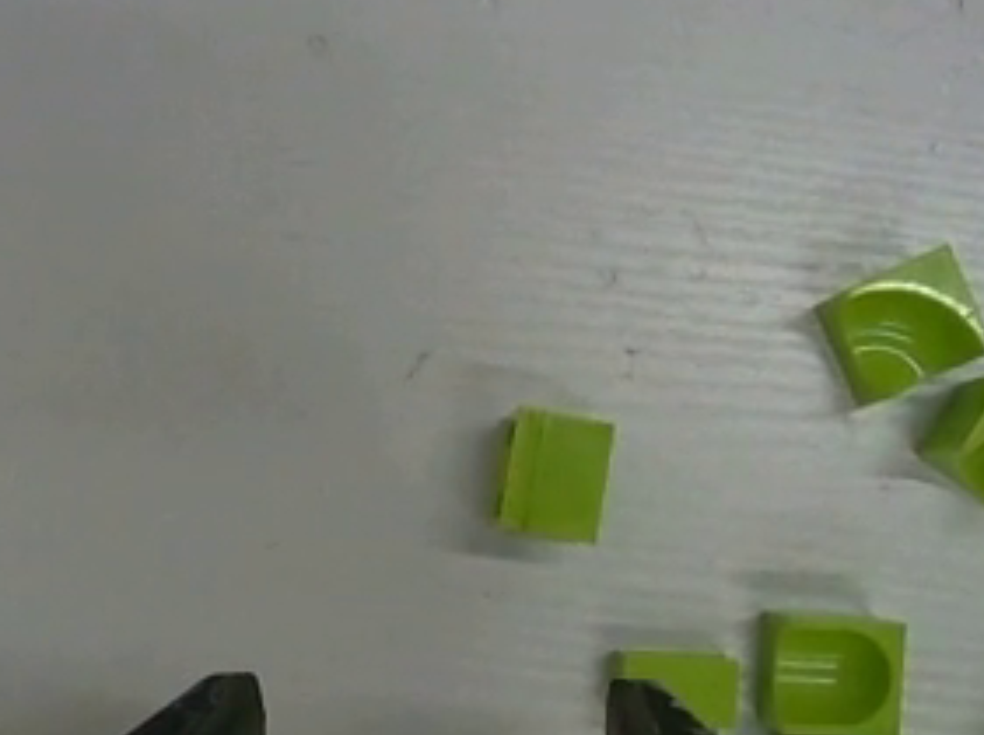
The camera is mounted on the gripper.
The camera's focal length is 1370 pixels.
- If I poke the right side of the square lime brick at (555, 453), as seen in the image, does it move closer to the lime green lego brick at (905, 327)?
A) yes B) no
- B
- In a mirror-image copy of this picture, where would the square lime brick at (555, 453) be relative to the lime green lego brick at (905, 327): left or right?
A) right B) left
- A
